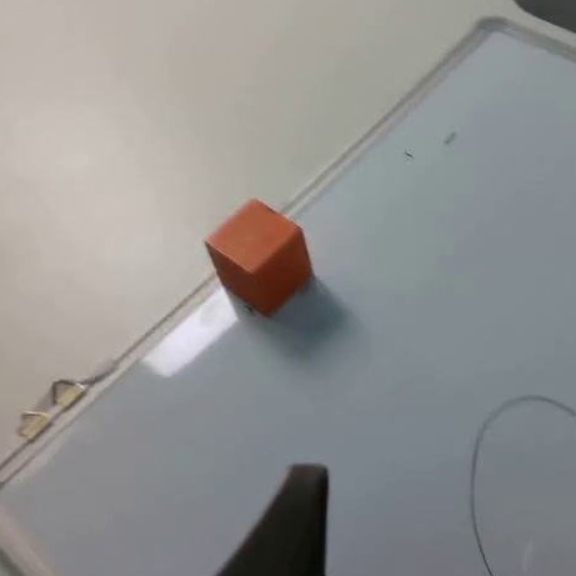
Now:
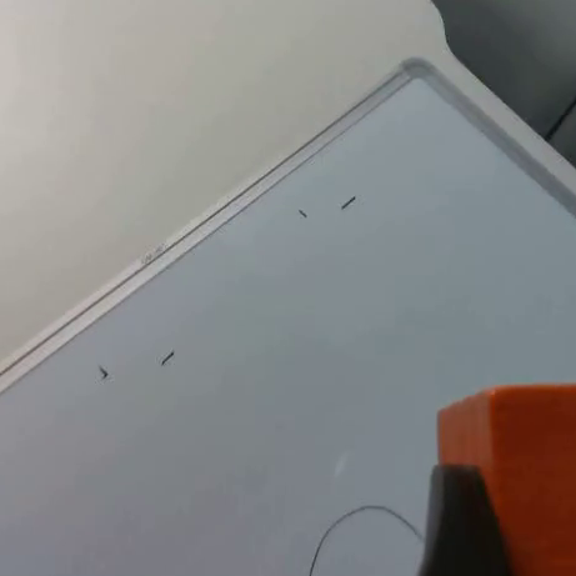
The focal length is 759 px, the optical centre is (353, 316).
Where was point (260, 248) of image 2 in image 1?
[371, 188]
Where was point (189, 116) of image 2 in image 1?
[293, 108]
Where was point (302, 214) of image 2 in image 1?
[409, 155]
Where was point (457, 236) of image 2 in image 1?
[563, 142]
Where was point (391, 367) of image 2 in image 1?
[519, 261]
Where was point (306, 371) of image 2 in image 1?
[433, 278]
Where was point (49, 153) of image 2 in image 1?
[180, 158]
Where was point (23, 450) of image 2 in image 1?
[183, 380]
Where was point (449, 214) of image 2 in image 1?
[550, 126]
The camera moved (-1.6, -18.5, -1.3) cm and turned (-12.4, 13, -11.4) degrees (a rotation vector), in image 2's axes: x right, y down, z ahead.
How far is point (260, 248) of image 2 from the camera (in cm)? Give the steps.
In image 1: (371, 188)
Lens distortion: small
Without the rotation = (371, 188) rotated by (12.4, -13, 11.4) degrees = (237, -5)
Parallax in y = -5 - 248 = -253 px
Pixels from centre = -5 - 316 = -321 px
Depth = (focal length * move down - pixels from centre * move ahead) / parallax = (759 * (-18.5) - (-321) * (-1.3)) / (-253) = (-14041.5 - 417.3) / (-253) = -14458.8 / (-253) = 57.1 cm
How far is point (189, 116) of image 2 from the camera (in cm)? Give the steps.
In image 1: (293, 108)
Lens distortion: small
Without the rotation = (293, 108) rotated by (12.4, -13, 11.4) degrees = (167, -123)
Parallax in y = -123 - 116 = -239 px
Pixels from centre = -123 - 316 = -439 px
Depth = (focal length * move down - pixels from centre * move ahead) / parallax = (759 * (-18.5) - (-439) * (-1.3)) / (-239) = (-14041.5 - 570.7) / (-239) = -14612.2 / (-239) = 61.1 cm
